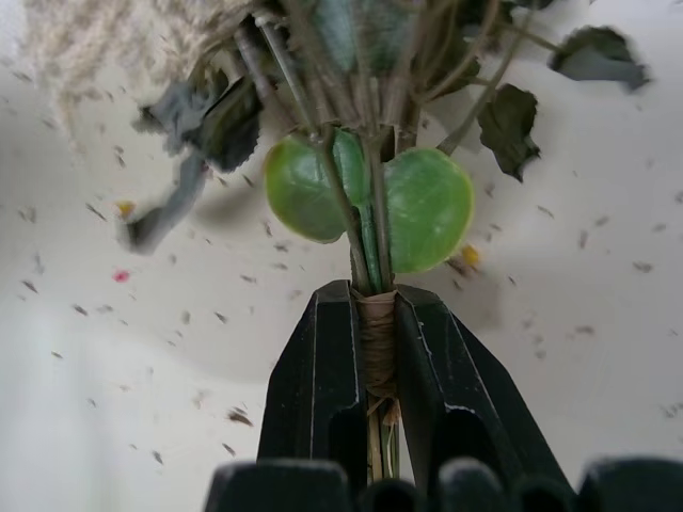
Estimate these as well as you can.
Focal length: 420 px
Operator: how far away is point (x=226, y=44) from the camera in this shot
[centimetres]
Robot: 10.1 centimetres.
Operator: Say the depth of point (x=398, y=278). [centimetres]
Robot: 12.1 centimetres.
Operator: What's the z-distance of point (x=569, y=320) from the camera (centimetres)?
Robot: 12.4 centimetres.
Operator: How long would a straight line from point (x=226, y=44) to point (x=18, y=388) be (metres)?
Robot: 0.121 metres.
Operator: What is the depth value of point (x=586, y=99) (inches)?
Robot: 4.8 inches.
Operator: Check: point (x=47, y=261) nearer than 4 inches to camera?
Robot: No.
